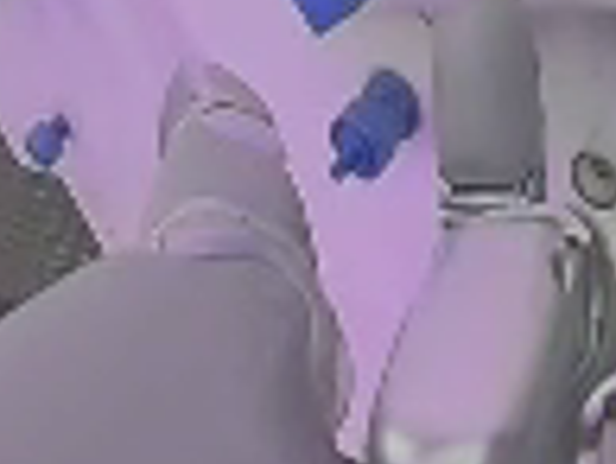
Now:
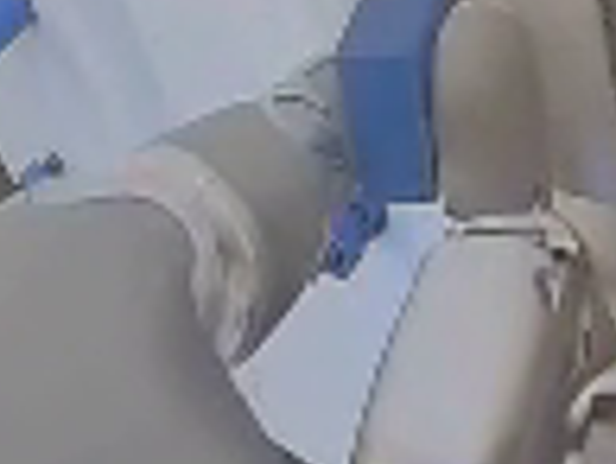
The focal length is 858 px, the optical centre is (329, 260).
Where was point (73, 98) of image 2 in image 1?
[80, 39]
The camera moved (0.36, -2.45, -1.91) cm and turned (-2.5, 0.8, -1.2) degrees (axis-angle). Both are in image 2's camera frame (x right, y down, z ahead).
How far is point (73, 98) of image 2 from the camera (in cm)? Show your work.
In image 1: (80, 39)
Lens distortion: too large to triangulate
Depth ≈ 25.4 cm
